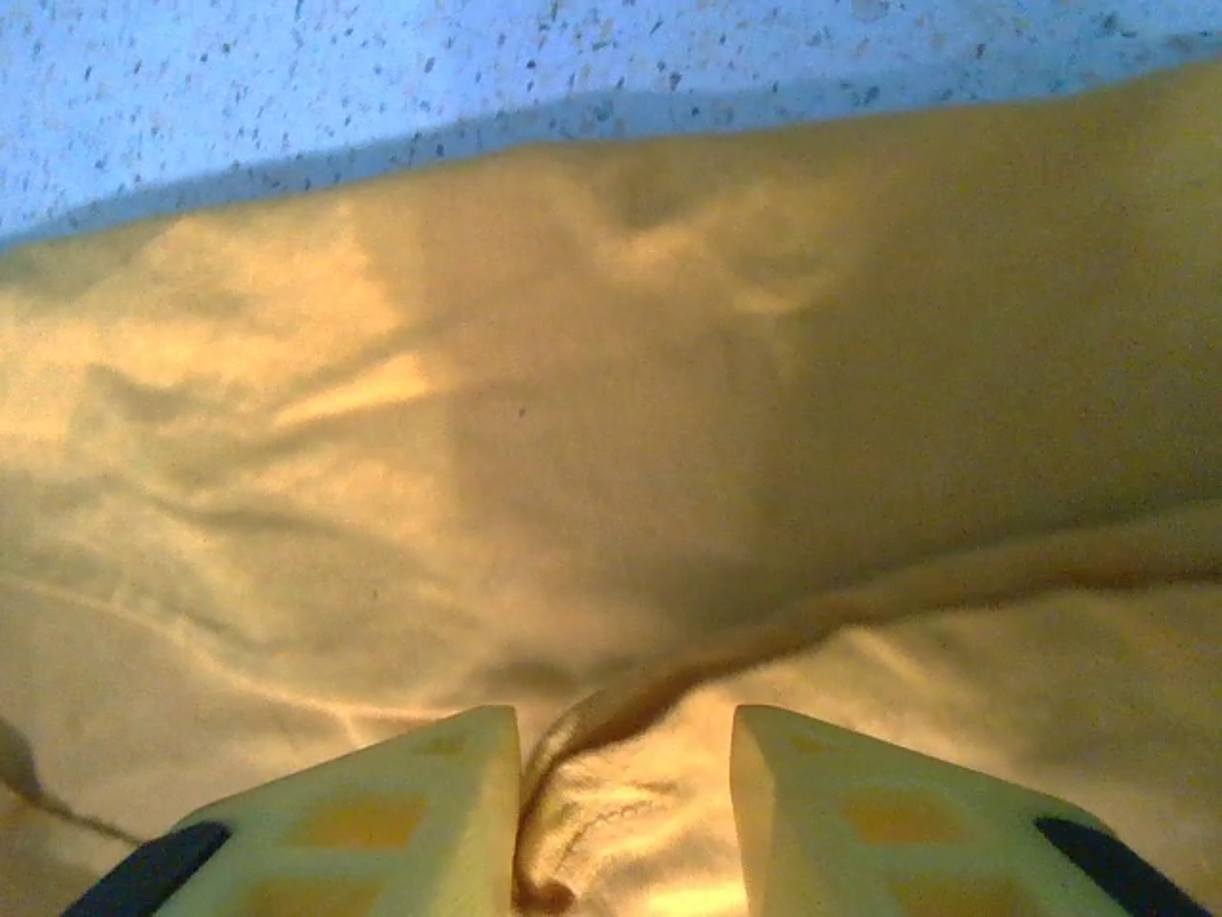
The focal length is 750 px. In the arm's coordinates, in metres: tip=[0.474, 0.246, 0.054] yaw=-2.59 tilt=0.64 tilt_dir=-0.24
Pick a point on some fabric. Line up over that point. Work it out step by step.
Fabric: pixel (371, 459)
Spot straight below the gripper: (709, 680)
Gap right in the image ≈ -0.079 m
Gap up in the image ≈ 0.036 m
Image right, in the arm's axes = (cos(yaw), sin(yaw)) = (cos(-2.59), sin(-2.59)) = (-0.852, -0.524)
Image up, in the arm's axes = (-sin(yaw), cos(yaw)) = (0.524, -0.852)
Move = gap right × image right + gap up × image up = -0.079 × (-0.852, -0.524) + 0.036 × (0.524, -0.852) = (0.086, 0.011) m
Target = tip + move = (0.474, 0.246) + (0.086, 0.011) = (0.560, 0.257) m
Length of the move = √(0.086² + 0.011²) = 0.087 m
Lined up before the move (within 0.02 m)? 0.087 ≥ 0.02, so no
